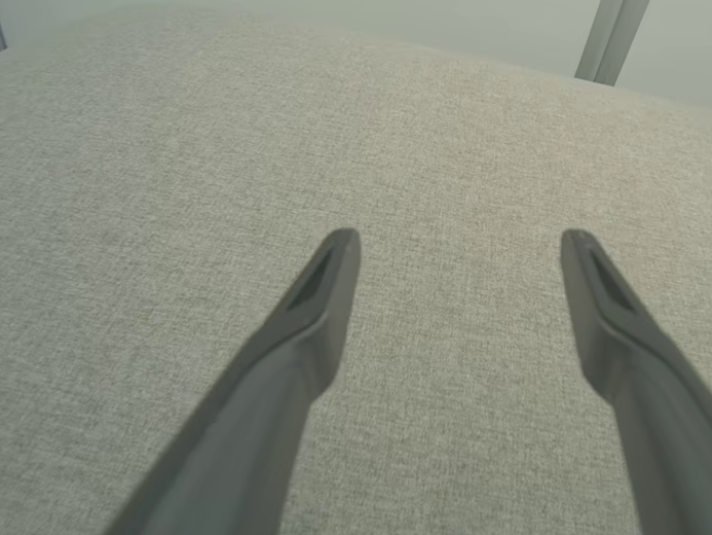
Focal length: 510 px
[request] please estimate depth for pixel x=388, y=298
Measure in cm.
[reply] 22.0
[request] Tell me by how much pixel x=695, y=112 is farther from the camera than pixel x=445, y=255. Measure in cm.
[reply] 16.0
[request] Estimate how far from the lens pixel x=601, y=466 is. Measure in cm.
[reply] 17.7
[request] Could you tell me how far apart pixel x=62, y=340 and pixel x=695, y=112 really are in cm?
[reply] 48.6
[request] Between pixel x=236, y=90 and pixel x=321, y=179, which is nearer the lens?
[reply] pixel x=321, y=179
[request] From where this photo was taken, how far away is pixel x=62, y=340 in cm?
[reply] 20.7
